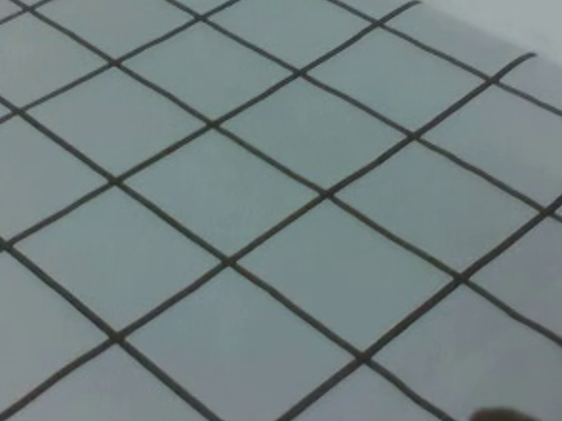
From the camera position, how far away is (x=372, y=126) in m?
0.355

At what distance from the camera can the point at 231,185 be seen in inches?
13.16

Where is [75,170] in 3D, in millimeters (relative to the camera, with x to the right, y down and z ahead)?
(-61, -12, 337)

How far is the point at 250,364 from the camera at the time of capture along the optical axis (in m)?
0.285

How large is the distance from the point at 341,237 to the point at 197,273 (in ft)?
0.137

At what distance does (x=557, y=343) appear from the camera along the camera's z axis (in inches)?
11.47

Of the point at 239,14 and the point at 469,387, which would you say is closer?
the point at 469,387

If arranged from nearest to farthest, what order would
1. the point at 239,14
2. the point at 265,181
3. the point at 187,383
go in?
the point at 187,383, the point at 265,181, the point at 239,14

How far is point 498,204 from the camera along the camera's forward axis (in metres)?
0.328

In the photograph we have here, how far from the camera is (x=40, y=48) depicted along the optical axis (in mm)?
382

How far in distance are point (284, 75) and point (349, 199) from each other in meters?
0.062

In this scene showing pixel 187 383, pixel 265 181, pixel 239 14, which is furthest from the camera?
pixel 239 14

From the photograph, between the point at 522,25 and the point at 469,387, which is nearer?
the point at 469,387

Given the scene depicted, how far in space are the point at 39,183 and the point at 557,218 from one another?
147 mm

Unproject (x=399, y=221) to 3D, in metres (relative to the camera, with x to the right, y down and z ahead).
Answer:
(0.033, 0.003, 0.324)

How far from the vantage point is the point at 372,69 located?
0.375 m

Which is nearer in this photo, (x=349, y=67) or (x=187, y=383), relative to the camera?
(x=187, y=383)

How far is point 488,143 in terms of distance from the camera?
1.140ft

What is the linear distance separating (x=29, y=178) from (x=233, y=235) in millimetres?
64

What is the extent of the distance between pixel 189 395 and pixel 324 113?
4.62 inches

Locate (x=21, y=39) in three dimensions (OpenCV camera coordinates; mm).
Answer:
(-88, -59, 386)

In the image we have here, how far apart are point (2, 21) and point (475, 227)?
0.180m

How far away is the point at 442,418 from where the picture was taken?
0.275 m
